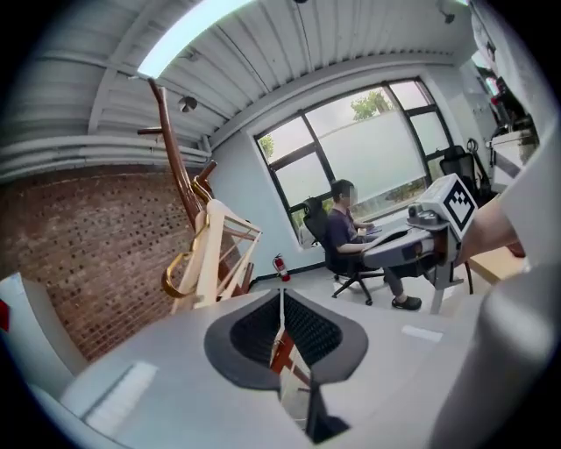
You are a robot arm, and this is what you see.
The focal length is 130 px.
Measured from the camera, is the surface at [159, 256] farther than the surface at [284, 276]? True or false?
false
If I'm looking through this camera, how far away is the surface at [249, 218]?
2.29 m
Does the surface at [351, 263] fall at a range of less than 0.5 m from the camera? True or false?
false
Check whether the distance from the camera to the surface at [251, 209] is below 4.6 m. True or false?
true
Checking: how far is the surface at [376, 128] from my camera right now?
1.60 m
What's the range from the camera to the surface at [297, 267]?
2.24 m
